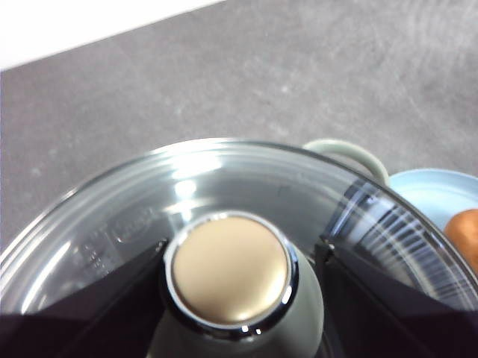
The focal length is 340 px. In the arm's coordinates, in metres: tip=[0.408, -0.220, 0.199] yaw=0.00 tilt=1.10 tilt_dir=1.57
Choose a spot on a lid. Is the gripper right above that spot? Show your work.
Lid: at (138, 204)
Spot straight below the gripper: (244, 247)
Gap right in the picture ≈ -0.068 m
Gap up in the picture ≈ 0.065 m
Picture right, in the arm's axes = (cos(yaw), sin(yaw)) = (cos(0.00), sin(0.00)) = (1.000, 0.000)
Picture up, in the arm's axes = (-sin(yaw), cos(yaw)) = (0.000, 1.000)
Move = gap right · picture right + gap up · picture up = -0.068 · (1.000, 0.000) + 0.065 · (0.000, 1.000) = (-0.068, 0.065) m
Target = tip + move = (0.408, -0.220) + (-0.068, 0.065) = (0.340, -0.155) m
Length of the move = √((-0.068)² + 0.065²) = 0.094 m
Lined up (within 0.02 m)? 0.094 ≥ 0.02, so no
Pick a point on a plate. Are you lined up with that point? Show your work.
Plate: at (442, 193)
Spot straight below the gripper: (244, 247)
Gap right in the picture ≈ 0.214 m
Gap up in the picture ≈ 0.168 m
Picture right, in the arm's axes = (cos(yaw), sin(yaw)) = (cos(0.00), sin(0.00)) = (1.000, 0.000)
Picture up, in the arm's axes = (-sin(yaw), cos(yaw)) = (0.000, 1.000)
Move = gap right · picture right + gap up · picture up = 0.214 · (1.000, 0.000) + 0.168 · (0.000, 1.000) = (0.214, 0.168) m
Target = tip + move = (0.408, -0.220) + (0.214, 0.168) = (0.622, -0.052) m
Length of the move = √(0.214² + 0.168²) = 0.272 m
Lined up (within 0.02 m)? 0.272 ≥ 0.02, so no
